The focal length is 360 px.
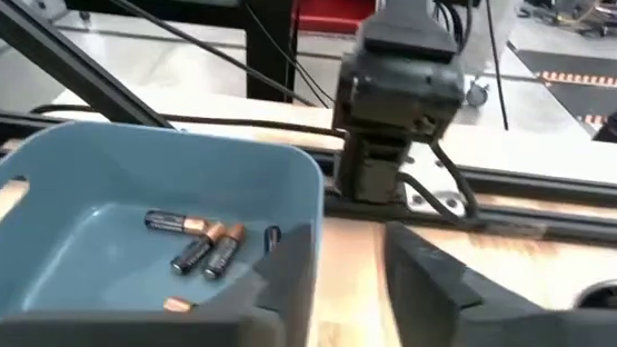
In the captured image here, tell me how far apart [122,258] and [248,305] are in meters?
0.247

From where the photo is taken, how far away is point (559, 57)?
3064mm

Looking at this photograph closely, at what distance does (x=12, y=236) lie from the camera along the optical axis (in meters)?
0.228

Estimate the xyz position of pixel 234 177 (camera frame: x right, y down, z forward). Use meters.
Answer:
(-0.058, 0.003, 0.281)

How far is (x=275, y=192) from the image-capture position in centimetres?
28.4

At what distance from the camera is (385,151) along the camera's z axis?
283 millimetres

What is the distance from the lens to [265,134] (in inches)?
15.82

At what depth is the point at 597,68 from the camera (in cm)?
294.0

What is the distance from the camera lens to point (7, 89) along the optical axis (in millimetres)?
1899

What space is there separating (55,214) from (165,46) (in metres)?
2.563

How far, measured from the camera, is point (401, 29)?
239 mm

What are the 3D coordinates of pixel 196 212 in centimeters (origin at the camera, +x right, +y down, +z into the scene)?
(-9.4, 3.3, 30.0)

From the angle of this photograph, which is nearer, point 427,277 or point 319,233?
point 427,277

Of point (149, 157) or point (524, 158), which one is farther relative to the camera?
point (524, 158)

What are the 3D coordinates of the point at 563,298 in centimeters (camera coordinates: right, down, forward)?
(20.2, 9.9, 28.0)

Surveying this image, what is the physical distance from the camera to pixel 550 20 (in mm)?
3834

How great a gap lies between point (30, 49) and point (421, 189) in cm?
29.3

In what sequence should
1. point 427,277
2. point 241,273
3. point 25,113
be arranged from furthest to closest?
point 25,113 → point 241,273 → point 427,277

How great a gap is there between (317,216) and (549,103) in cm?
280.0

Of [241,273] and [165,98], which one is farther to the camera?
[165,98]

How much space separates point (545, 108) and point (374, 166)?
8.595ft

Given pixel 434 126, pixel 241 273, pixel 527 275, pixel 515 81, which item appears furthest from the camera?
pixel 515 81

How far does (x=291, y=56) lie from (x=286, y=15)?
7.4cm
